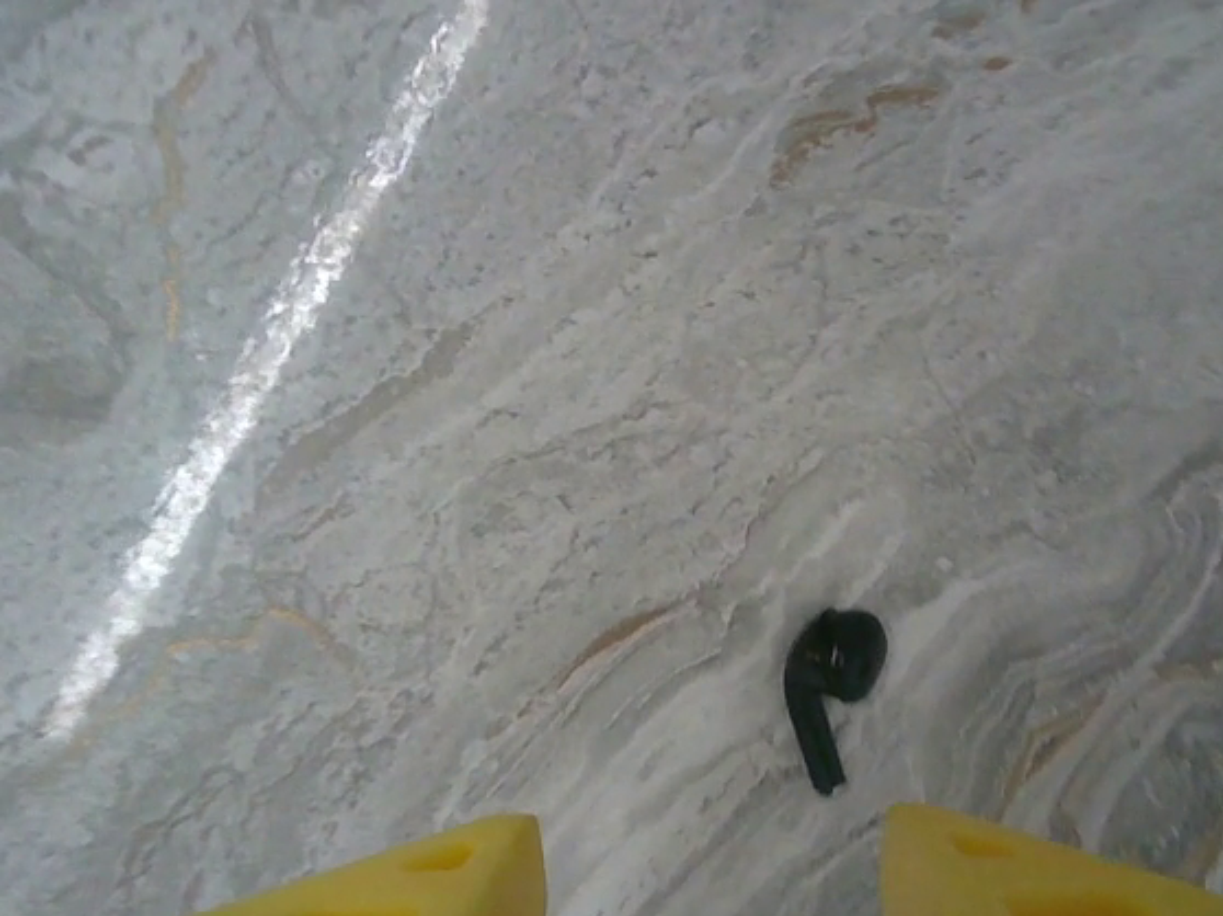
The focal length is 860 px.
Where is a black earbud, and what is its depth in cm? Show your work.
Position in the image: (840, 651)
Opposite edges: (804, 754), (851, 612)
Apparent size = √((851 - 804)² + (754 - 612)²) = 150 px
Real size ≈ 2.6 cm
Distance = focal length × real size / apparent size = 860 × 2.6 / 150 = 14.9 cm
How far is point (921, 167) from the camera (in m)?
0.150
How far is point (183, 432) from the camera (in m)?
0.143
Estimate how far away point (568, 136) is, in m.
0.145
